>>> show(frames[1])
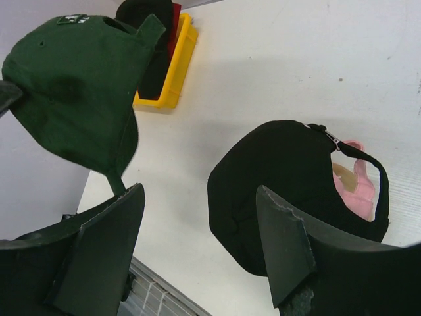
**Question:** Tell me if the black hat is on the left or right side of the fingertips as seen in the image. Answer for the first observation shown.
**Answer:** right

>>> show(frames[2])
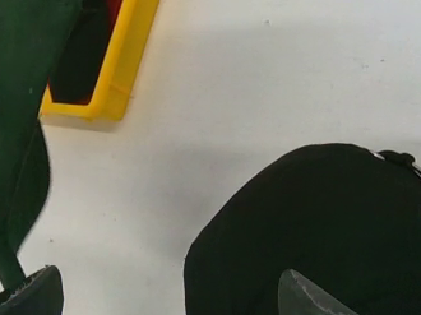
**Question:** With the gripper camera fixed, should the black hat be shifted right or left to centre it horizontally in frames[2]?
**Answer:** left

